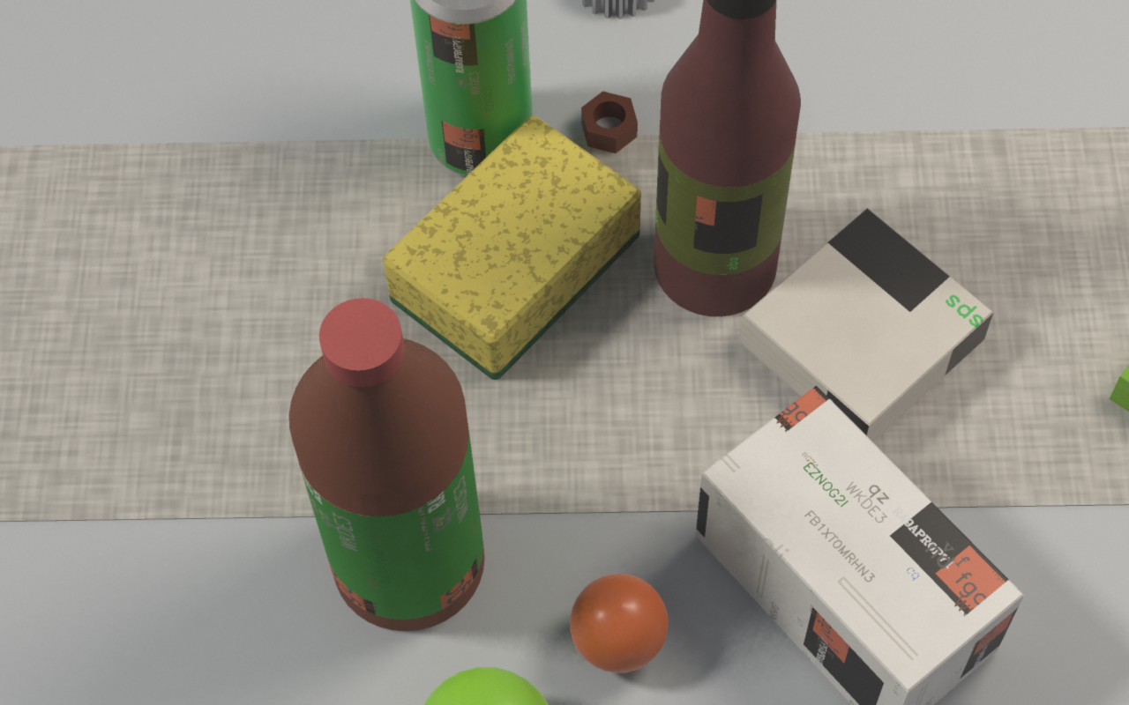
From the camera, the nut @ (609, 109) is more distant than the ball @ (618, 623) by 16.6 centimetres.
The depth of the spot at (241, 4) exceeds that of the box @ (853, 559) by 22.8 centimetres.
Seen from the camera, the spot at (751, 551) lies at a depth of 89.6 centimetres.
Behind the bottle @ (389, 470), at a greater camera distance, sits the spot at (927, 377), by 16.9 centimetres.
In camera coordinates, the spot at (386, 425) has a depth of 78.0 centimetres.
The 3D distance between the nut @ (609, 109) and the bottle @ (389, 470) comes to 32.2 centimetres.
